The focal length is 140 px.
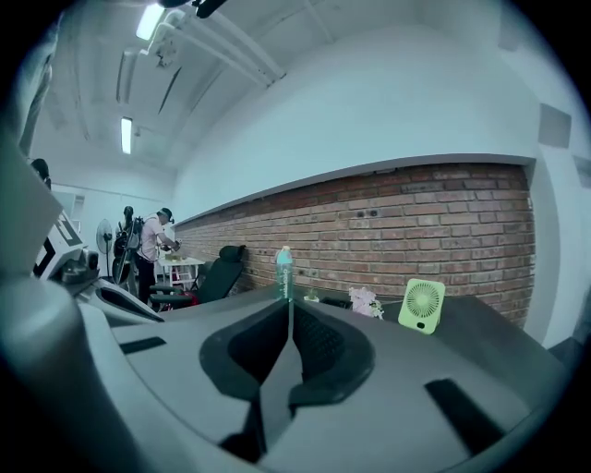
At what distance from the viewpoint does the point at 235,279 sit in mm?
974

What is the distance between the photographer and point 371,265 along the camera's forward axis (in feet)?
2.280

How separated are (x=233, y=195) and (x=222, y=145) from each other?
0.944 m

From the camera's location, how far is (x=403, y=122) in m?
0.496

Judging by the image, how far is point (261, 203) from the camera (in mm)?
1205

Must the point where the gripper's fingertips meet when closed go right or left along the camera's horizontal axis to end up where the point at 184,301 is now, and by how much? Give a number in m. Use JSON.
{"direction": "left", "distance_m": 0.659}

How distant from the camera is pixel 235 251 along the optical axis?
3.744 feet

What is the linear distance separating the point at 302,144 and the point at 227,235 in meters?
1.211

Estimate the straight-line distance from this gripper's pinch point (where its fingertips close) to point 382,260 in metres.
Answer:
0.739

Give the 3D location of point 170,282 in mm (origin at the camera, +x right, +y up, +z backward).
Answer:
(-1566, -615, -1354)

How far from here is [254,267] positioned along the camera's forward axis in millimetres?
1204

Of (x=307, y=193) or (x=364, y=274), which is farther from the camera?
(x=307, y=193)

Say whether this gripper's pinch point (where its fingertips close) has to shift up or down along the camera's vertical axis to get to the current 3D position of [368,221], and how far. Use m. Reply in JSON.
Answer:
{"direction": "up", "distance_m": 0.120}

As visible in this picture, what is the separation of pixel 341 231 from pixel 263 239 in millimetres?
648

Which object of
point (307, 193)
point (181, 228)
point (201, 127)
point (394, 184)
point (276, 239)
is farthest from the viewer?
point (181, 228)

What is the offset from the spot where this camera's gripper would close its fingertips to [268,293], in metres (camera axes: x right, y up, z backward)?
(-0.148, -0.295, -0.657)

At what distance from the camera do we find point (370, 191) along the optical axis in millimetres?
721

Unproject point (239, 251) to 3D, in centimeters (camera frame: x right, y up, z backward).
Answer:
(-47.9, -16.0, -115.3)

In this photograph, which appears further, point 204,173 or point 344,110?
point 204,173

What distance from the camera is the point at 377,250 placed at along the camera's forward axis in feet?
2.252

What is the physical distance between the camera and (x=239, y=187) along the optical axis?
119.3 cm

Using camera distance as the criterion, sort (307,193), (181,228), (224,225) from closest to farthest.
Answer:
(307,193) < (224,225) < (181,228)

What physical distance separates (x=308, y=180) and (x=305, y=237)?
0.375 metres

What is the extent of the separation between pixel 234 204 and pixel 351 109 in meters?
1.272

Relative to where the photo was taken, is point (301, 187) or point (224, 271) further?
point (224, 271)

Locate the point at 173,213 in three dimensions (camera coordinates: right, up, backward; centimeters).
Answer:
(-324.8, 51.8, -300.6)

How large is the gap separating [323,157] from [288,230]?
54.8 cm
